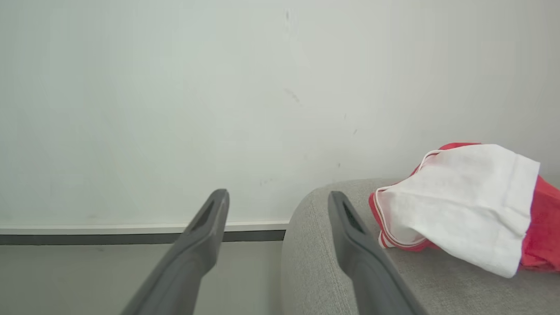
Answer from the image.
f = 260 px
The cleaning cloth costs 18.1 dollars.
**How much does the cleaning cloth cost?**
18.1 dollars

**Is the pale wall at [210, 79] less than 100 cm from the camera? True or false?**
True

**How far from the camera would you say the surface at [182, 177] is? Use a full sentence.**
The estimated depth of the surface at [182, 177] from the camera is 65.8 cm.

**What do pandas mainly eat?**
Bamboo

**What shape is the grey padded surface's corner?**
Rounded

**How far apart, point to point, are the surface at [497, 295] and the pale wall at [210, 79]? Use a full sentence.**
In the real scene, the surface at [497, 295] and the pale wall at [210, 79] are separated by 57.5 cm, point to point.

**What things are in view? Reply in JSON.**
["pale wall", "grey padded surface", "red and white cloth", "gripper fingers", "grey floor"]

**Measure how much further back the surface at [124, 237] is relative to the surface at [417, 266]. Use a full sentence.**
In this image, the surface at [124, 237] is behind the surface at [417, 266] by roughly 47.5 cm.

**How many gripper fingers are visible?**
There are two gripper fingers.

